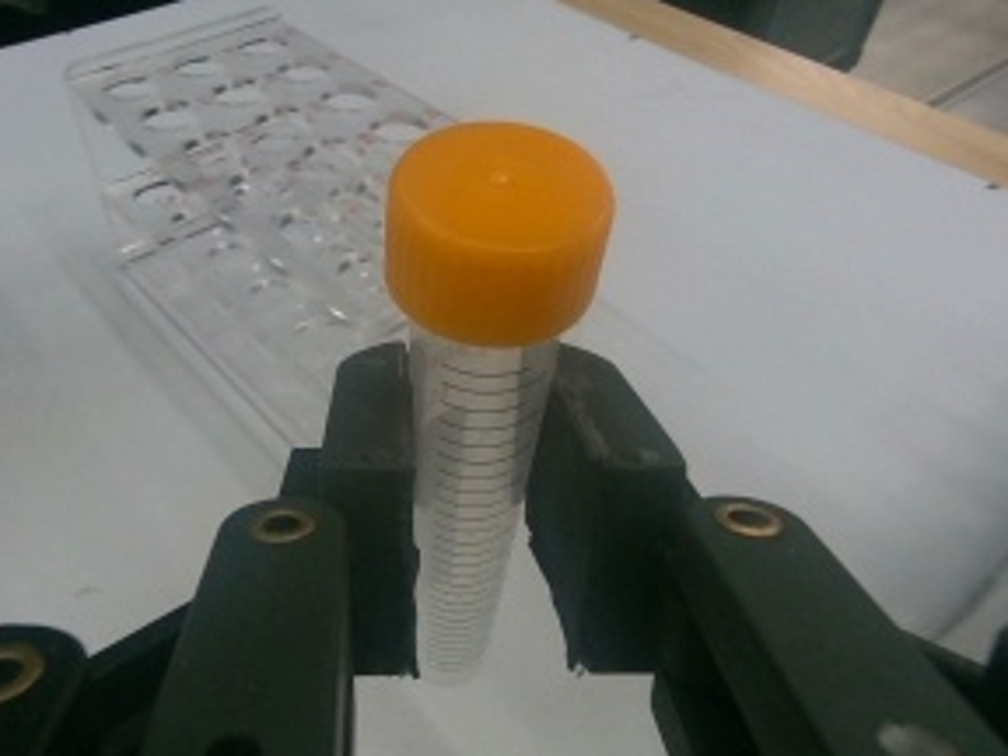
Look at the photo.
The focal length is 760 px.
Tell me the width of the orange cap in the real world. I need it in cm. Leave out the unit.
1.8
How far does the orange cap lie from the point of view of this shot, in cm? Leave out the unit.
6.1
